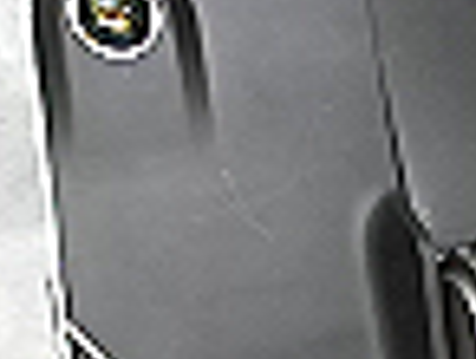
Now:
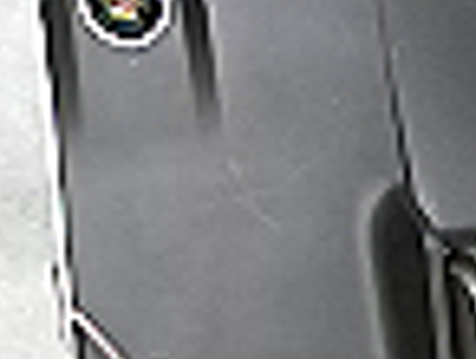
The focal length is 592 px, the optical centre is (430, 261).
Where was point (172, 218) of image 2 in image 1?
[166, 229]
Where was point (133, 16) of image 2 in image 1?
[126, 29]
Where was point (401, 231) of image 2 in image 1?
[394, 237]
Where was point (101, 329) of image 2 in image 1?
[95, 342]
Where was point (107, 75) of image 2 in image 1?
[101, 88]
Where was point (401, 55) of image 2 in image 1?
[394, 61]
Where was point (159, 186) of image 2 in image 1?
[153, 196]
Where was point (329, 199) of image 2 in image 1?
[323, 207]
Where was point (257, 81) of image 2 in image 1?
[250, 90]
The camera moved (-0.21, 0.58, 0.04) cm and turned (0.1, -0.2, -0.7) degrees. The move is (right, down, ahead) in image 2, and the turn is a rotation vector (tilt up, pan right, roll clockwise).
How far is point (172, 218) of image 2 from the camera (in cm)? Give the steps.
Match in image 1: (166, 229)
Lens distortion: small
Corrected for the turn = (166, 229) rotated by (-0.1, 0.2, 0.7) degrees = (169, 227)
Parallax in y = 227 - 218 = 9 px, too small to triangulate
Estimated depth: about 38.2 cm
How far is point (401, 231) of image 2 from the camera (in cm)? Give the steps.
Match in image 1: (394, 237)
Lens distortion: small
Corrected for the turn = (394, 237) rotated by (-0.1, 0.2, 0.7) degrees = (396, 238)
Parallax in y = 238 - 231 = 7 px, too small to triangulate
Estimated depth: about 41.1 cm
